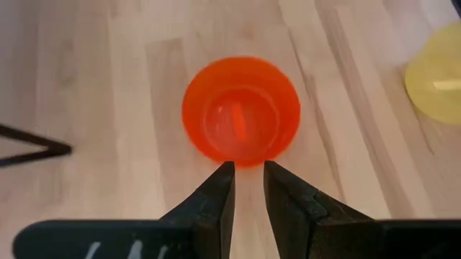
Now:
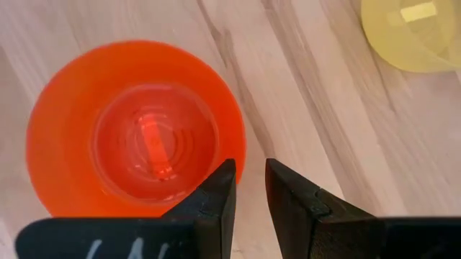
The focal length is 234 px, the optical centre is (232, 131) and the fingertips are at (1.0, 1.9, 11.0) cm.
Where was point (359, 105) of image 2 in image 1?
[402, 141]
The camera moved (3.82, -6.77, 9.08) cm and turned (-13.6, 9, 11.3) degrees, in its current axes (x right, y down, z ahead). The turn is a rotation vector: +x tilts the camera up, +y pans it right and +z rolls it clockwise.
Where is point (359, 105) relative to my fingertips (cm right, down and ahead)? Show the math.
Same point in image 1: (402, 141)
Lens distortion: small
Without the rotation = (402, 141) rotated by (13.6, -9, -11.3) degrees = (349, 58)
Parallax in y = 58 - 105 = -47 px
Pixels from centre = 58 - 131 = -73 px
Depth = (focal length * move down - pixels from centre * move ahead) / parallax = (234 * (-6.77) - (-73) * 9.08) / (-47) = (-1584.18 - (-662.84)) / (-47) = -921.34 / (-47) = 19.6 cm
Right of the camera = (x - centre x) * depth / focal length = (359 - 232) * 19.6 / 234 = 10.6 cm
Down from the camera = (y - centre y) * depth / focal length = (105 - 131) * 19.6 / 234 = -2.2 cm
From the fingertips = (right, down, depth) - fingertips = (10.6, -2.2, 19.6) - (1.0, 1.9, 11.0) = (9.6, -4.1, 8.6) cm
Would closing now pinch that exact spot? no
